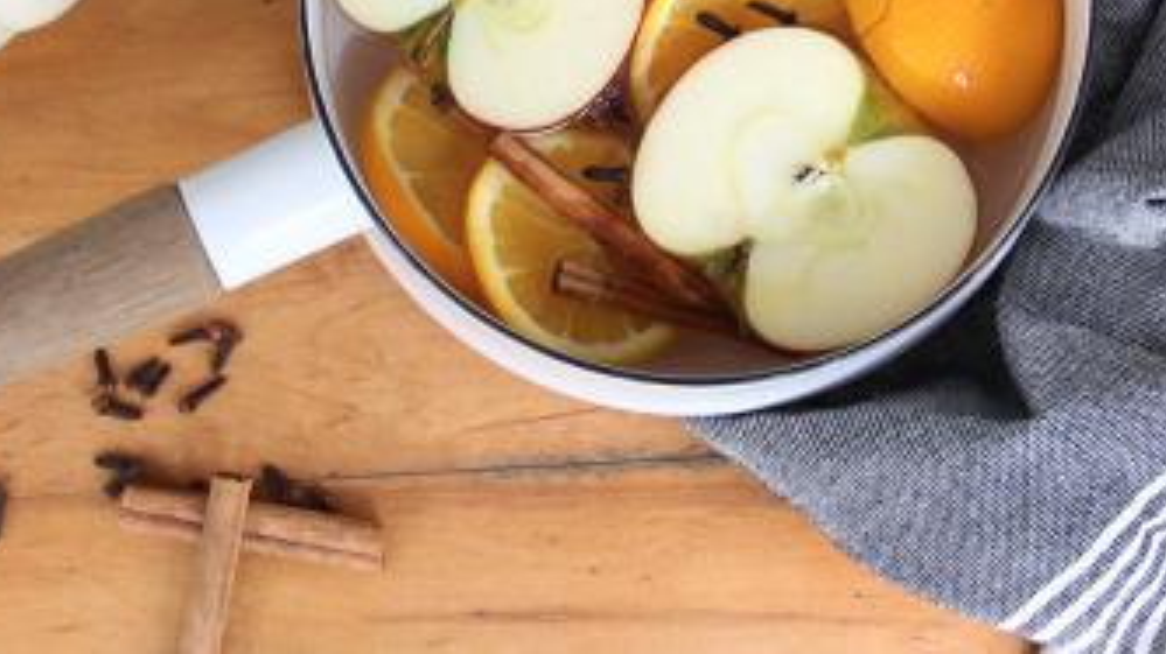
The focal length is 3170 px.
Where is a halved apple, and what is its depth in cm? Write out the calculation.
Pixel: (803, 190)
Edge pixels: (670, 89), (936, 292)
Apparent size = √((936 − 670)² + (292 − 89)²) = 335 px
Actual size ≈ 8.4 cm
Depth = focal length × actual size ÷ apparent size = 3170 × 8.4 ÷ 335 = 79.5 cm
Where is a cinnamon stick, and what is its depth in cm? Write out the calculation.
Pixel: (260, 529)
Edge pixels: (120, 505), (383, 550)
Apparent size = √((383 − 120)² + (550 − 505)²) = 267 px
Actual size ≈ 7.2 cm
Depth = focal length × actual size ÷ apparent size = 3170 × 7.2 ÷ 267 = 85.5 cm
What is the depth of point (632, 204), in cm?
81.4
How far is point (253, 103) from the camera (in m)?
0.874
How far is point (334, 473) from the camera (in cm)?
86.7
